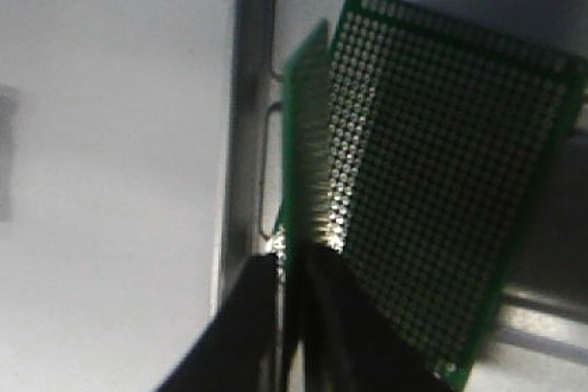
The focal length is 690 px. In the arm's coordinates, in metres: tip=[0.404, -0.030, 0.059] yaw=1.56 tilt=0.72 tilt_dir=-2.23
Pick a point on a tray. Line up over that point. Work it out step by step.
Tray: at (251, 74)
Going straight down, the gripper lands at: (423, 260)
Offset right in the image ≈ -0.048 m
Offset up in the image ≈ 0.046 m
Image right, in the arm's axes = (cos(yaw), sin(yaw)) = (cos(1.56), sin(1.56)) = (0.011, 1.000)
Image up, in the arm's axes = (-sin(yaw), cos(yaw)) = (-1.000, 0.011)
Move = offset right * image right + offset up * image up = -0.048 * (0.011, 1.000) + 0.046 * (-1.000, 0.011) = (-0.047, -0.047) m
Target = tip + move = (0.404, -0.030) + (-0.047, -0.047) = (0.357, -0.077) m
Length of the move = sqrt((-0.047)^2 + (-0.047)^2) = 0.066 m
Lined up before moving (within 0.02 m)? 0.066 >= 0.02, so no
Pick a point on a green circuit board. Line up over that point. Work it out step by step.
Green circuit board: at (310, 174)
Going straight down, the gripper lands at: (423, 260)
Offset right in the image ≈ -0.001 m
Offset up in the image ≈ 0.021 m
Image right, in the arm's axes = (cos(yaw), sin(yaw)) = (cos(1.56), sin(1.56)) = (0.011, 1.000)
Image up, in the arm's axes = (-sin(yaw), cos(yaw)) = (-1.000, 0.011)
Move = offset right * image right + offset up * image up = -0.001 * (0.011, 1.000) + 0.021 * (-1.000, 0.011) = (-0.021, -0.001) m
Target = tip + move = (0.404, -0.030) + (-0.021, -0.001) = (0.383, -0.031) m
Length of the move = sqrt((-0.021)^2 + (-0.001)^2) = 0.021 m
Lined up before moving (within 0.02 m)? 0.021 >= 0.02, so no
